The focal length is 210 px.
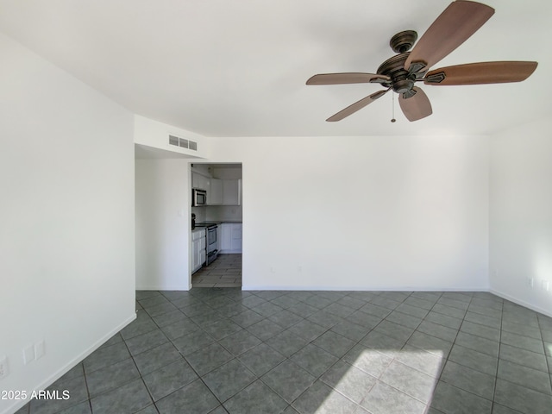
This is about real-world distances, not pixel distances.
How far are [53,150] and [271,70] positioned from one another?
6.20 feet

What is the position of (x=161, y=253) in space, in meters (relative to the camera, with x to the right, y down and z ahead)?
(-1.94, 0.78, 3.53)

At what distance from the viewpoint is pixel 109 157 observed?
224cm

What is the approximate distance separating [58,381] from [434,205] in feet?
16.3

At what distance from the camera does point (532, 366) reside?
1.87m

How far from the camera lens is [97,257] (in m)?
2.11

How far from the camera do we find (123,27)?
1.27m

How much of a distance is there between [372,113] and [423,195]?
184 cm

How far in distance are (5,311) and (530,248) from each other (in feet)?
18.1

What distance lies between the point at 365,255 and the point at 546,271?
2.16 metres

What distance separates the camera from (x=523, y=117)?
2.69 m

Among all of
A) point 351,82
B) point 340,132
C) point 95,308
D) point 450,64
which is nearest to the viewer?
point 351,82

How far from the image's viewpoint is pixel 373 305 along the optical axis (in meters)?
3.01

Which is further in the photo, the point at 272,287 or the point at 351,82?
the point at 272,287

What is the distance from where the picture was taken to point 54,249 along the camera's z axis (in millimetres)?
1709

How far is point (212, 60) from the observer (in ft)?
5.21

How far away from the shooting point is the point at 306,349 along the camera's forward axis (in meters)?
2.09

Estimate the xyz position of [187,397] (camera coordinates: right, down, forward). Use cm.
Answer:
(-67, 144, 157)

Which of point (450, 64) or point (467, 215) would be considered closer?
point (450, 64)

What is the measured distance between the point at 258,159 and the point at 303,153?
2.51ft

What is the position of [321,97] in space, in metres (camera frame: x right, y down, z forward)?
(0.47, -1.12, 2.14)

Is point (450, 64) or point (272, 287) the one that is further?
point (272, 287)

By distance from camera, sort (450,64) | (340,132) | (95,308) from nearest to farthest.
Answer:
(450,64) → (95,308) → (340,132)
